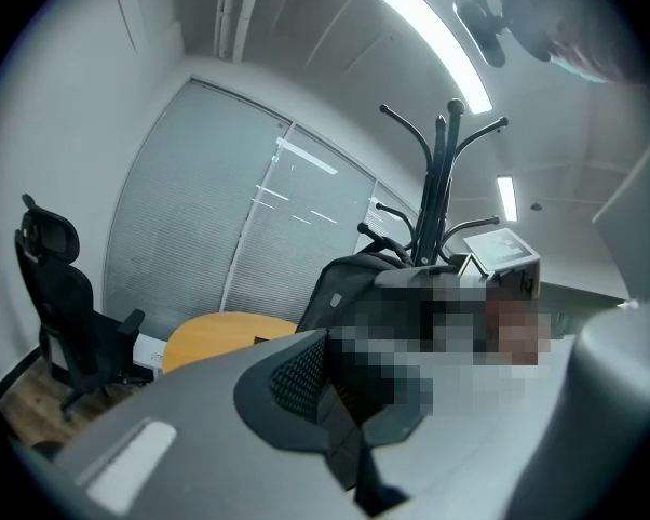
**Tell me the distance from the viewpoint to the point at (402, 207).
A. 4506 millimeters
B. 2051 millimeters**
B

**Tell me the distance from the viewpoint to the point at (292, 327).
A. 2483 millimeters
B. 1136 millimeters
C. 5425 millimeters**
B

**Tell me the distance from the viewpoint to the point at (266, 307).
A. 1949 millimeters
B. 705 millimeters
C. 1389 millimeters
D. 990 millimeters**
C

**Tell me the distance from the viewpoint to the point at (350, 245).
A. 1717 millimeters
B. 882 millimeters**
A

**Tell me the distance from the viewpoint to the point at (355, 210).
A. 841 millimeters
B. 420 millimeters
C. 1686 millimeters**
C

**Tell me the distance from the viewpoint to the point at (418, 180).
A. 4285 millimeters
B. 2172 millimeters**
B

